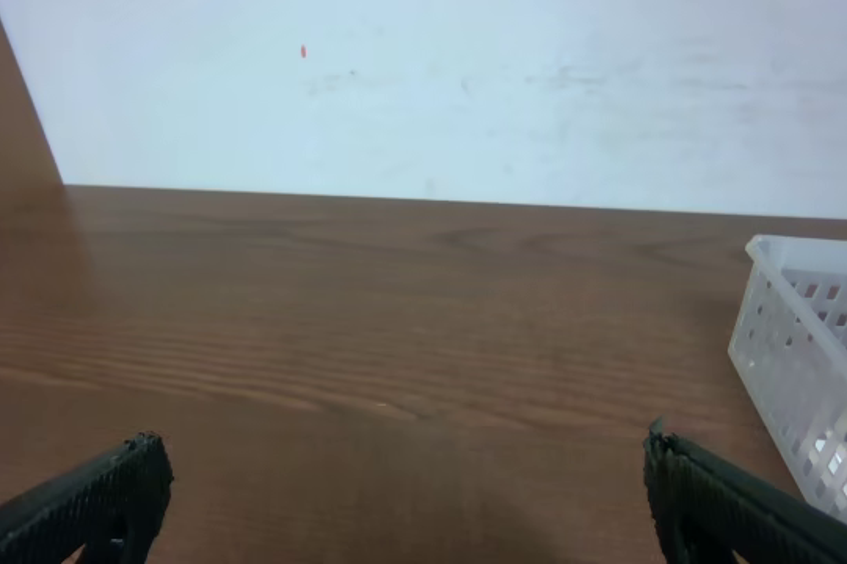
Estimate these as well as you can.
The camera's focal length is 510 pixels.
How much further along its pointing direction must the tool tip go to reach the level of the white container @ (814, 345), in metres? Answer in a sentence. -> In the gripper's forward direction, the gap from the tips to the white container @ (814, 345) measures 0.151 m.
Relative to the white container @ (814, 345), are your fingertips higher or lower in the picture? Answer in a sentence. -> The fingertips are lower in the picture.
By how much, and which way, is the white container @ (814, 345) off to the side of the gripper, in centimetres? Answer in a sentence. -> The lateral shift required before the jaws line up with the white container @ (814, 345) is 21.6 cm to the right.
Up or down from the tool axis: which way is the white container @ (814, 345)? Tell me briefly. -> Go down.
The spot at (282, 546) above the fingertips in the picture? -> No.
